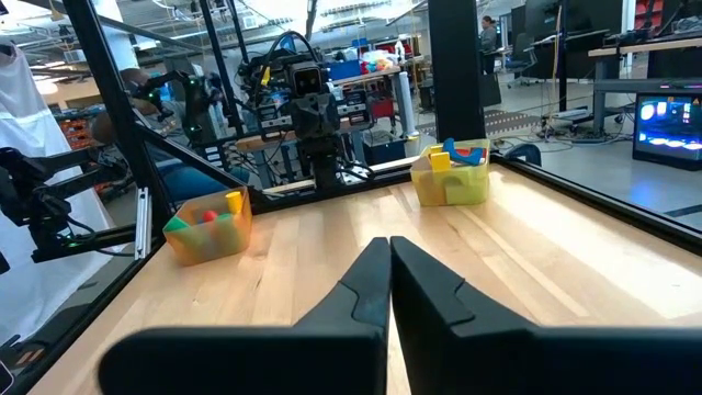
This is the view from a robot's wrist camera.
The distance between the lens and the point at (337, 204) is 708 mm.
The distance between the lens and the point at (456, 196) is 588 mm.
The distance between the lens and the point at (161, 194) is 742 mm.
The distance between the lens and the point at (614, 89) is 3148 mm.
The distance between the lens and the point at (683, 188) is 2209 mm.
The distance between the lens and the point at (182, 249) is 562 mm.
From the lens, the point at (644, 125) is about 2752 mm away.
